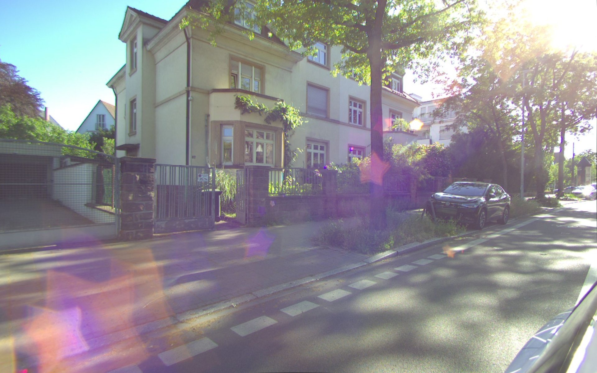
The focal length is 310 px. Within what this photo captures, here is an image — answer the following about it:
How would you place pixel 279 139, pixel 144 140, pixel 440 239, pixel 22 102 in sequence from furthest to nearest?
pixel 22 102, pixel 144 140, pixel 279 139, pixel 440 239

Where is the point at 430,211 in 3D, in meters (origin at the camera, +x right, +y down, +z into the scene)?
(5.06, 1.03, 11.52)

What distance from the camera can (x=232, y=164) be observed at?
43.5 ft

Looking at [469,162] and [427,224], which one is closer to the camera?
[427,224]

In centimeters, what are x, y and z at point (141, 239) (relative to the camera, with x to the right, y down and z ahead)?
(-346, 122, 699)

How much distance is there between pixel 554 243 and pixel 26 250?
11.8m

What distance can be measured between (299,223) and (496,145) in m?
25.5

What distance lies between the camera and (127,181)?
688cm

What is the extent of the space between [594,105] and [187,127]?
36828 millimetres

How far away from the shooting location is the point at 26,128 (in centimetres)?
2496

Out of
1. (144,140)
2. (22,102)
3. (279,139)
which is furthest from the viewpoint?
(22,102)

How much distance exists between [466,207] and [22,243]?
39.2 ft

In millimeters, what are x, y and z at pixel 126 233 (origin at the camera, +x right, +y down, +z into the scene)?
(-3736, 1090, 6877)

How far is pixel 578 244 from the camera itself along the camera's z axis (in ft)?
25.4

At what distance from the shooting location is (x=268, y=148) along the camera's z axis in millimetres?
16398

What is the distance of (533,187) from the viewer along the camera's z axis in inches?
1528

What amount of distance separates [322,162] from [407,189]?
5.49 metres

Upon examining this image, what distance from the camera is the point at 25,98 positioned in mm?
40305

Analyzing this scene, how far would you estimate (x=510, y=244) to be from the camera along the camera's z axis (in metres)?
7.79

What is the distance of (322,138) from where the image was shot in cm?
1884

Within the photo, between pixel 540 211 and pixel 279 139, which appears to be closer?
pixel 279 139

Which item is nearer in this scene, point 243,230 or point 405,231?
point 405,231

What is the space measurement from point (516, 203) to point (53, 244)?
1814cm
